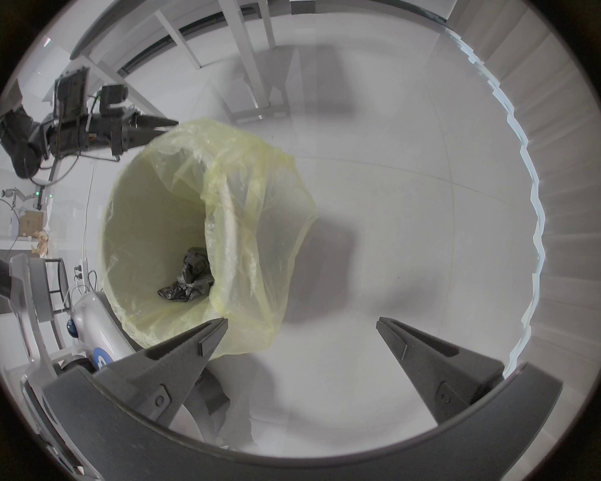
From the look of it, the spot at [359, 169] is 0.346 meters from the camera.
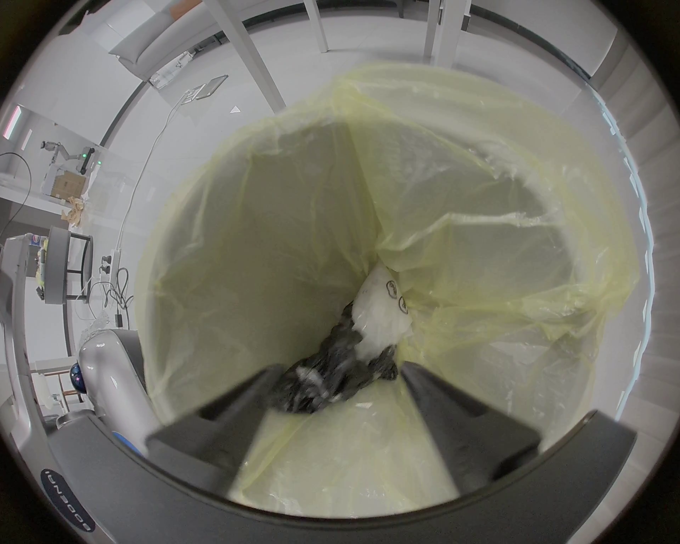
From the look of it, the spot at [187, 163] is 0.409 meters from the camera.
